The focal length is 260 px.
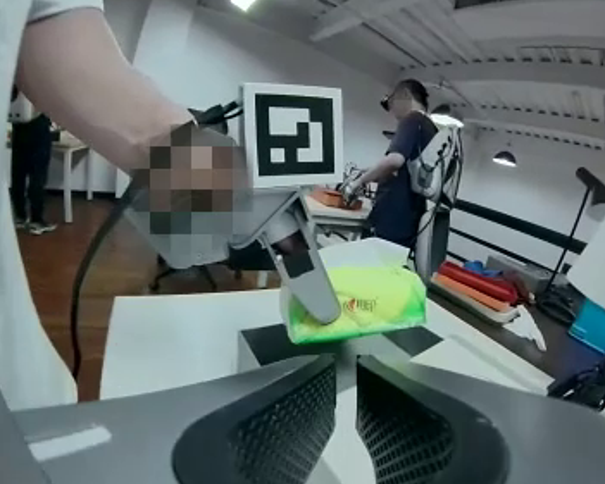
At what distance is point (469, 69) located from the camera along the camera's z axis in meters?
2.78

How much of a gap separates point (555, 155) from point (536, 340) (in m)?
5.10

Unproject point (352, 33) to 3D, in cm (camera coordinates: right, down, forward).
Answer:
(62.3, -298.7, 304.1)

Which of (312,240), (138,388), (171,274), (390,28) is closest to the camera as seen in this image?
(312,240)

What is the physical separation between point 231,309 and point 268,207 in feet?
0.97

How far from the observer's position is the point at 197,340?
333 millimetres

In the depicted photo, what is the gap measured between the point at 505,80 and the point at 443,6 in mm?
1334

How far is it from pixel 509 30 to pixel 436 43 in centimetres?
141.6

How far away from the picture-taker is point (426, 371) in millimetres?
85

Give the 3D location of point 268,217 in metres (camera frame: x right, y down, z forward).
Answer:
(-0.023, -0.016, 0.170)

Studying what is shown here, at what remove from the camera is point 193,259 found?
190 mm

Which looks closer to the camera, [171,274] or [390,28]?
[171,274]

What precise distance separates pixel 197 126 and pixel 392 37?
159.57 inches

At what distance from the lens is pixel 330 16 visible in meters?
2.66

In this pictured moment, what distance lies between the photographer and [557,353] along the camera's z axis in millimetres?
388

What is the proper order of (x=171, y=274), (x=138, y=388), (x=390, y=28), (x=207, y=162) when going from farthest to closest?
(x=390, y=28) > (x=171, y=274) > (x=138, y=388) > (x=207, y=162)

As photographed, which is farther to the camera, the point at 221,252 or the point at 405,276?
the point at 405,276

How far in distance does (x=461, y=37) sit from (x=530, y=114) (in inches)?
89.31

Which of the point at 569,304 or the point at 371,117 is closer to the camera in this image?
the point at 569,304

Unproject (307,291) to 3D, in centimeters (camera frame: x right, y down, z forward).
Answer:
(0.4, 3.8, 19.6)

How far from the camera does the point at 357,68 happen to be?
3542 millimetres

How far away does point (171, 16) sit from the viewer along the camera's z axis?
91.84 inches

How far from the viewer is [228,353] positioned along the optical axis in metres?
0.32
